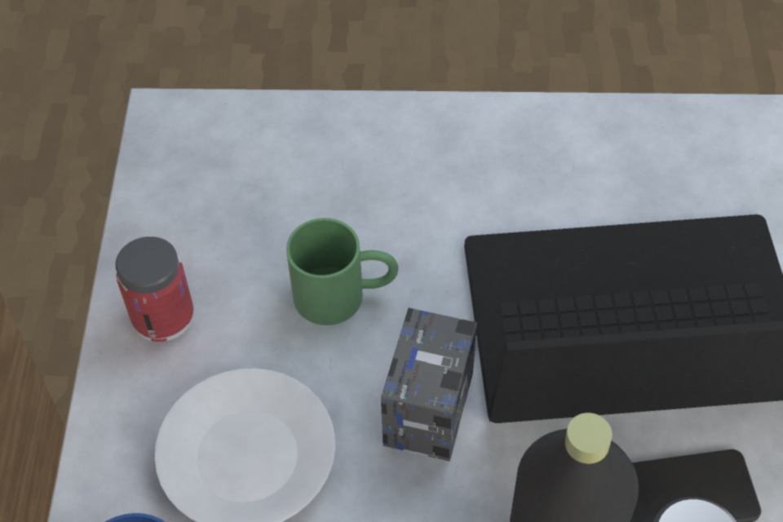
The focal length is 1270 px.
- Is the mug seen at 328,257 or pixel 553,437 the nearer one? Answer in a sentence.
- Between the mug seen at 328,257 and pixel 553,437, the one closer to the camera is pixel 553,437.
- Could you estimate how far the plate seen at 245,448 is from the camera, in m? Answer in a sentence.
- In this image, the depth of the plate seen at 245,448 is roughly 1.2 meters.
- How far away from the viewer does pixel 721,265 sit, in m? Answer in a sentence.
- Pixel 721,265 is at a depth of 1.3 meters.
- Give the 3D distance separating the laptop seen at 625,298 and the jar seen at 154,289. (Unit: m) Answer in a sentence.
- The vector from the laptop seen at 625,298 to the jar seen at 154,289 has a length of 0.5 meters.
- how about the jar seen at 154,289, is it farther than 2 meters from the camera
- Nope
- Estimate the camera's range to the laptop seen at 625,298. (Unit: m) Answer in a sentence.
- From the lens, the laptop seen at 625,298 is about 1.3 meters away.
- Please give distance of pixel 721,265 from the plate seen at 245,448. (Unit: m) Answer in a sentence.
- The plate seen at 245,448 lies at a distance from pixel 721,265 of about 0.5 meters.
